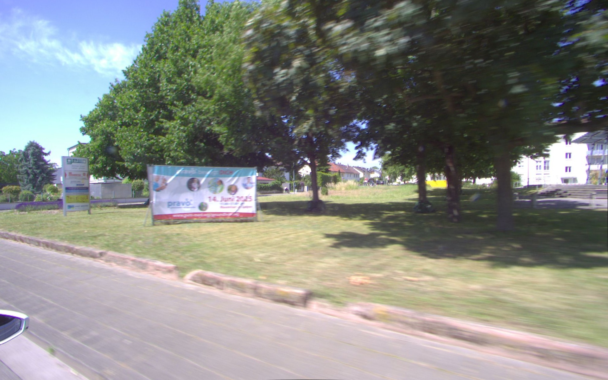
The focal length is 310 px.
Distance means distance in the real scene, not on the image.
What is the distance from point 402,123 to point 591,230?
243 inches

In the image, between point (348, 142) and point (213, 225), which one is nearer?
point (348, 142)

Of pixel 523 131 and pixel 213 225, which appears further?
pixel 213 225

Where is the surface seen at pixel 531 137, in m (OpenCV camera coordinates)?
(3.54, -0.87, 4.85)

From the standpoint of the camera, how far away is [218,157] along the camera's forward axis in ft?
56.4

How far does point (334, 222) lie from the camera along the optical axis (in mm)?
11668

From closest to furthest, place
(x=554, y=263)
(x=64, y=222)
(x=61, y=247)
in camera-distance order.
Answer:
(x=554, y=263) → (x=61, y=247) → (x=64, y=222)

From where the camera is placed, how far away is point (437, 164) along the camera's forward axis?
2600 cm

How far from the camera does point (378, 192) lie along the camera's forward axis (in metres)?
36.7

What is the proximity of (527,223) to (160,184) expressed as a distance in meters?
12.8

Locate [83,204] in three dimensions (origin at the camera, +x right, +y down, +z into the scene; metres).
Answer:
(-11.75, 0.43, 16.50)

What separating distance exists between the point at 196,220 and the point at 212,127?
19.6 ft

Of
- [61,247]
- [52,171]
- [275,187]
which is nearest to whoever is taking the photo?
[61,247]

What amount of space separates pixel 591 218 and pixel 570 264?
28.9 ft

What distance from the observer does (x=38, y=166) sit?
225 feet

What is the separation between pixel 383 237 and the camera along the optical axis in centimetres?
811

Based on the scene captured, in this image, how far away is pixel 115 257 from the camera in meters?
5.94

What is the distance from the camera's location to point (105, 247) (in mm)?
6695

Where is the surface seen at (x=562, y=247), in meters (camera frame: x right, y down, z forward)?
(5.29, 1.02, 6.38)

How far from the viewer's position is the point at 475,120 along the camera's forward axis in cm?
621

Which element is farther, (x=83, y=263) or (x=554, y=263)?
(x=83, y=263)

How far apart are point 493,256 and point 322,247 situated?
10.5 ft

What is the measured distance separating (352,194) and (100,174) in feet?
76.9
